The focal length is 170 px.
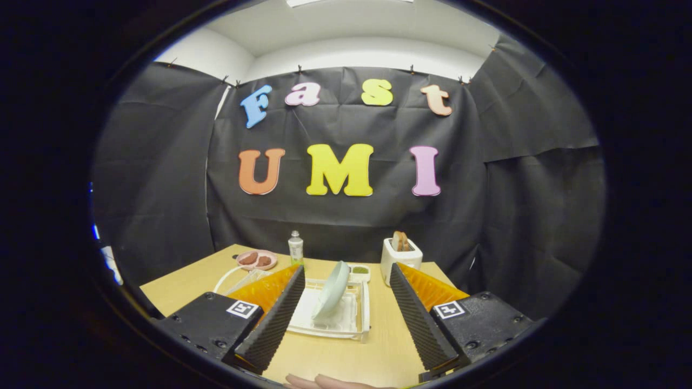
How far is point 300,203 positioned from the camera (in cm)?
88.3

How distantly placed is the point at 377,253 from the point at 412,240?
20.9cm

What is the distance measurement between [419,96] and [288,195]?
3.435 feet

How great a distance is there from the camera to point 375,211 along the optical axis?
34.29 inches

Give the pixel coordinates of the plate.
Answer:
(331, 294)

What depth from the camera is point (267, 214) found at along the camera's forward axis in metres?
0.884

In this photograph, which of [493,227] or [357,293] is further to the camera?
[493,227]

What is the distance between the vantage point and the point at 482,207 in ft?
2.682

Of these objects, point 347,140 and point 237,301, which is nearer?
point 237,301

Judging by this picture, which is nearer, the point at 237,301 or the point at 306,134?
the point at 237,301

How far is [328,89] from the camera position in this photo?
2.823 ft

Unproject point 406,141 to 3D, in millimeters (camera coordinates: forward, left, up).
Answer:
(867, -300, 360)

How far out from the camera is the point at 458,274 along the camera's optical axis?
2.795 feet

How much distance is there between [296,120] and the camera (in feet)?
2.857

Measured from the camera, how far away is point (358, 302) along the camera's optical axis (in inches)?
17.99

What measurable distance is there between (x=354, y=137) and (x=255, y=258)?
0.856 metres

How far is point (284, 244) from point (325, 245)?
23.5 cm

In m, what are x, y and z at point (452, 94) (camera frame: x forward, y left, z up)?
(0.823, -0.701, 0.825)
